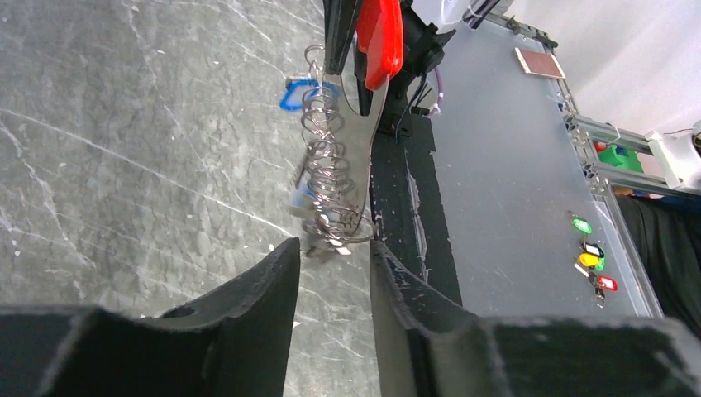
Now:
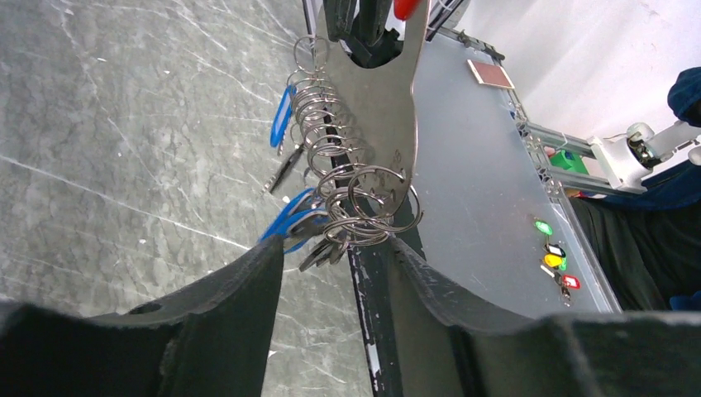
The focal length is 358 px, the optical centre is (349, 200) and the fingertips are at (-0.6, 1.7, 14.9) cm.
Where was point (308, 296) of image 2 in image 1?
[334, 276]
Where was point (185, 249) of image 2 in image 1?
[225, 225]
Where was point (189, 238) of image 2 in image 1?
[229, 216]
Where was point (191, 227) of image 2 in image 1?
[231, 206]
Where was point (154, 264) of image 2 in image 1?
[198, 236]
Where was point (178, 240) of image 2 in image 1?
[220, 217]
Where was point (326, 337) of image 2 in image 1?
[348, 314]
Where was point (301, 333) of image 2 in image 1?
[324, 309]
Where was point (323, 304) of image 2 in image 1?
[347, 284]
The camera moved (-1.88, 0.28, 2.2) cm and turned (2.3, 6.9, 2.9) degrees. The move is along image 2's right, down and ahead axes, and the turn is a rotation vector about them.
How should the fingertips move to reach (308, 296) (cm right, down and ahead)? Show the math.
Match in image 1: (334, 276)
Lens distortion: small
Corrected for the turn = (334, 276) rotated by (-2.3, -6.9, -2.9) degrees = (294, 294)
Shift in x = 294 - 308 = -14 px
Pixels from centre = 294 - 349 = -55 px
Depth = (focal length * move right - pixels from centre * move ahead) / shift = (358 * (-1.88) - (-55) * 2.2) / (-14) = (-673.04 - (-121)) / (-14) = -552.04 / (-14) = 39.4 cm
Right of the camera = (x - centre x) * depth / focal length = (308 - 349) * 39.4 / 358 = -4.5 cm
Down from the camera = (y - centre y) * depth / focal length = (296 - 200) * 39.4 / 358 = 10.6 cm
Offset = (right, down, depth) - fingertips = (-4.5, 10.6, 39.4) - (-0.6, 1.7, 14.9) = (-3.9, 8.9, 24.5) cm
Between the fingers? no
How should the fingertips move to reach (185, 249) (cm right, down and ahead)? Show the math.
Match in image 1: (225, 225)
Lens distortion: small
Corrected for the turn = (225, 225) rotated by (-2.3, -6.9, -2.9) degrees = (176, 249)
Shift in x = 176 - 185 = -9 px, too small to triangulate
Depth ~ 35.6 cm
Right of the camera = (x - centre x) * depth / focal length = (185 - 349) * 35.6 / 358 = -16.3 cm
Down from the camera = (y - centre y) * depth / focal length = (249 - 200) * 35.6 / 358 = 4.9 cm
Offset = (right, down, depth) - fingertips = (-16.3, 4.9, 35.6) - (-0.6, 1.7, 14.9) = (-15.7, 3.2, 20.7) cm
Between the fingers? no
